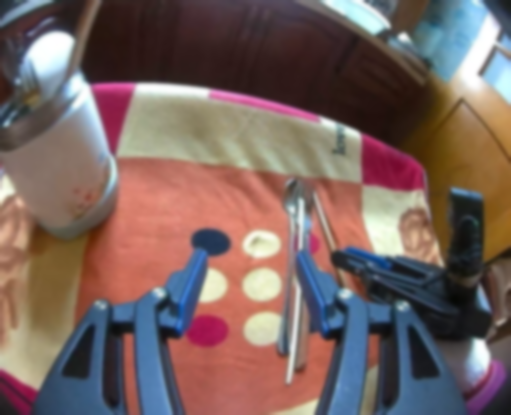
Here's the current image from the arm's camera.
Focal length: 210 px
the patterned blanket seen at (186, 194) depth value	20.1 centimetres
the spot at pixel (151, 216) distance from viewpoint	17.7 centimetres
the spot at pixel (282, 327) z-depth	16.2 centimetres
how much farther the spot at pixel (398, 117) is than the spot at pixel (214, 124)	65.8 centimetres
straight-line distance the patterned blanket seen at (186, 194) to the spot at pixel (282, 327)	15.9 centimetres
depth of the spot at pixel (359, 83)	75.0 centimetres
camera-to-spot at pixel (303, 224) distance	22.8 centimetres
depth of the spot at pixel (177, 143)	21.1 centimetres
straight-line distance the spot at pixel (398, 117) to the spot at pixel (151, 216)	126.5 centimetres
